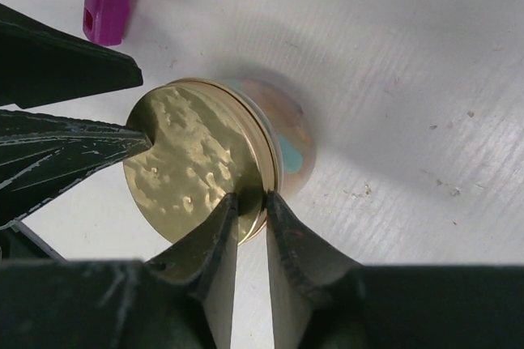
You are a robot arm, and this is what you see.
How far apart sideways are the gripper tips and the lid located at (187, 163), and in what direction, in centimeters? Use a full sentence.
The lateral shift required before the jaws line up with the lid located at (187, 163) is 3.0 centimeters to the left.
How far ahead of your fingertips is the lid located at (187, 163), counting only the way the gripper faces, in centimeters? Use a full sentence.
The approach depth from the fingertips to the lid located at (187, 163) is about 1.8 centimeters.
